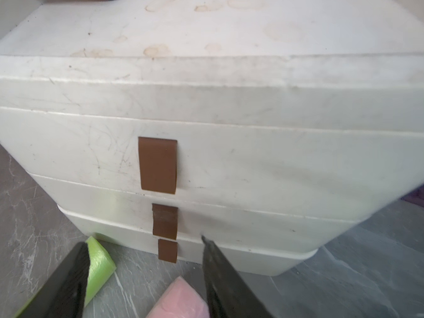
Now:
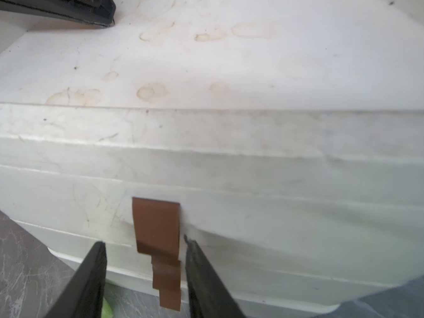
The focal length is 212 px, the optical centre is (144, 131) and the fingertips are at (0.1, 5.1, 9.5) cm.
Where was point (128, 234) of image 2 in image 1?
[133, 179]
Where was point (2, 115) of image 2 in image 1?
[34, 64]
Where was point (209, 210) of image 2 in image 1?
[201, 147]
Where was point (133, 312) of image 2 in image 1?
[134, 267]
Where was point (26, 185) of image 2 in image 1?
[49, 131]
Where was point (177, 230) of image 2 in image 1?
[175, 169]
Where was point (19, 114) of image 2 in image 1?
[48, 63]
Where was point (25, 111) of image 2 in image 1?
[53, 61]
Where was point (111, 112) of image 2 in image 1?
[124, 60]
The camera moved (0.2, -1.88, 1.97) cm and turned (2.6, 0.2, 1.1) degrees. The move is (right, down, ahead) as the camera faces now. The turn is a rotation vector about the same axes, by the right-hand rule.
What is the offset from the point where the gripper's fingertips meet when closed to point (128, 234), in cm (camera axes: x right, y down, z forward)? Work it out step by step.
In image 1: (133, 179)
Lens distortion: small
Corrected for the turn = (133, 179) rotated by (-2.6, -0.2, -1.1) degrees = (133, 189)
Shift in y = 189 − 234 = -45 px
Pixels from centre = 189 − 131 = 58 px
Depth = (focal length × move down − pixels from centre × move ahead) ÷ shift = (212 × (-1.88) − 58 × 1.97) ÷ (-45) = (-398.56 − 114.26) ÷ (-45) = -512.82 ÷ (-45) = 11.4 cm
Right of the camera ≈ -0.8 cm
Down from the camera ≈ 5.1 cm
Offset = (right, down, depth) − fingertips = (-0.8, 5.1, 11.4) − (0.1, 5.1, 9.5) = (-0.9, 0.0, 1.9) cm
Between the fingers? no
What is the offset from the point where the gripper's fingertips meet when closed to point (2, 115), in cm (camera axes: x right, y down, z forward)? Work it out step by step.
In image 1: (34, 64)
Lens distortion: small, but non-square pixels can throw off triangulation
Estimated depth ≈ 8.4 cm
Right of the camera = (x − centre x) × depth ÷ focal length = (2 − 144) × 8.4 ÷ 212 = -5.6 cm
Down from the camera = (y − centre y) × depth ÷ focal length = (115 − 131) × 8.4 ÷ 212 = -0.6 cm
Offset = (right, down, depth) − fingertips = (-5.6, -0.6, 8.4) − (0.1, 5.1, 9.5) = (-5.7, -5.7, -1.1) cm
Between the fingers? no
